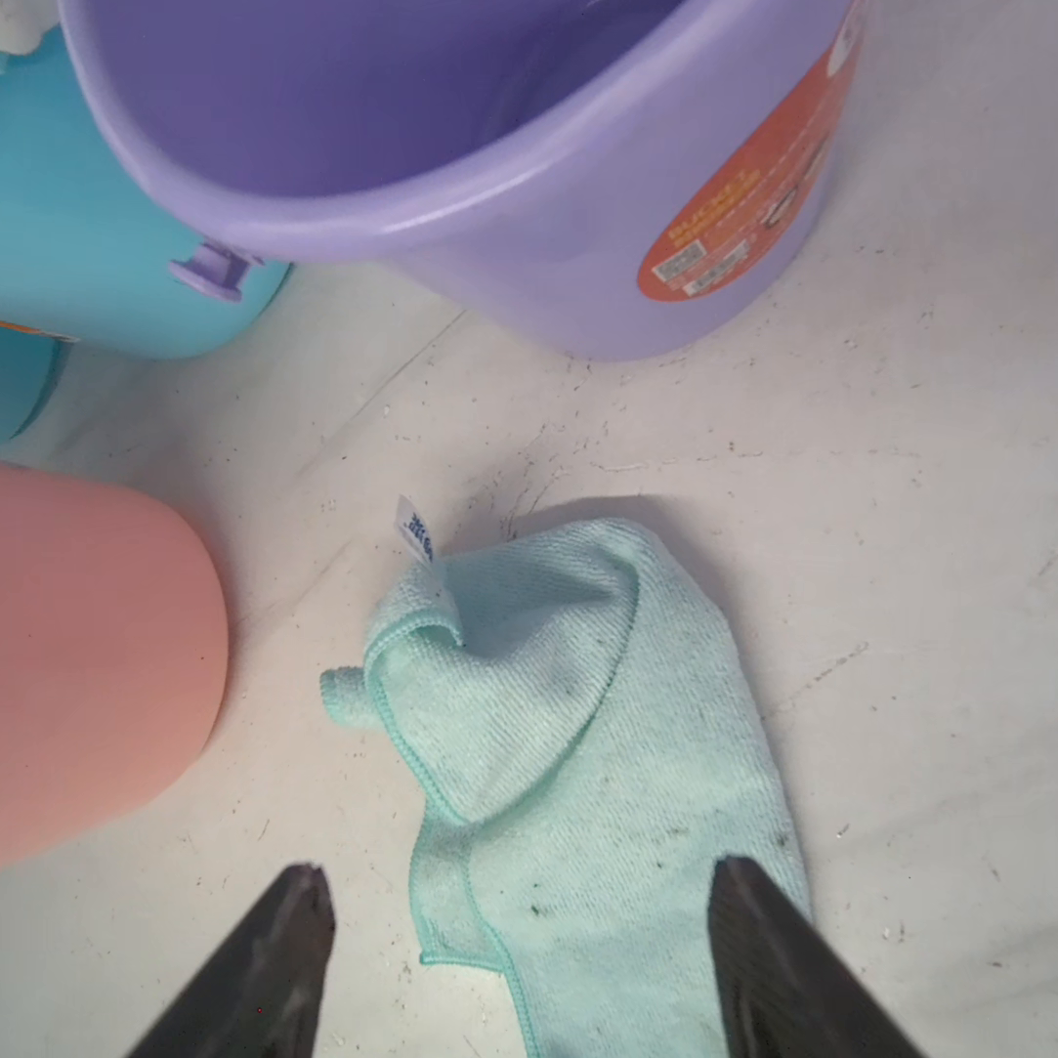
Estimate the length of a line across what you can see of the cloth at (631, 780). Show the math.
True size ~ 16.4 cm
Opposite edges: (411, 862), (765, 731)
Size in the image = sqrt((765 - 411)**2 + (862 - 731)**2) = 377 px
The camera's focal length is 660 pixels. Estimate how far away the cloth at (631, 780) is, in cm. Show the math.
Distance = focal length * true size / size in the image = 660 * 16.4 / 377 = 28.7 cm
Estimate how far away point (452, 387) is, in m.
0.315
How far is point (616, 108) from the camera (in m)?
0.105
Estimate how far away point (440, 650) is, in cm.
24.0
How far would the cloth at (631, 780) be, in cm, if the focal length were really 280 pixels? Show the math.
Distance = focal length * true size / size in the image = 280 * 16.4 / 377 = 12.2 cm
